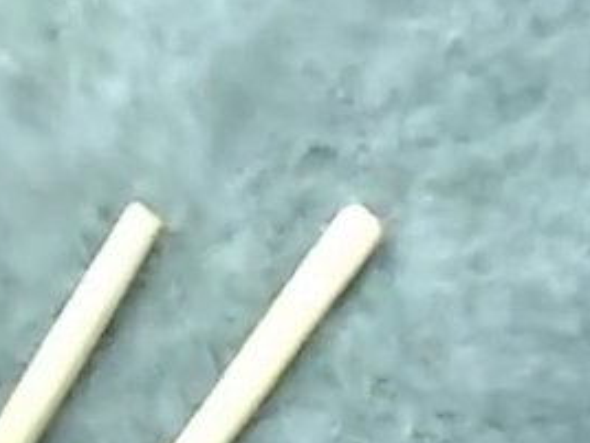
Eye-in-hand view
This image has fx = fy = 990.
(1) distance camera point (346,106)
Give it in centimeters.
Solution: 11.6 cm
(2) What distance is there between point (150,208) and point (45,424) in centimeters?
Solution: 3.0 cm
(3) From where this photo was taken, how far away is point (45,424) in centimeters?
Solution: 12.0 cm
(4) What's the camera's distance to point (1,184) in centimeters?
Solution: 11.7 cm
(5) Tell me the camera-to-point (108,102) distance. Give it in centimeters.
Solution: 11.6 cm
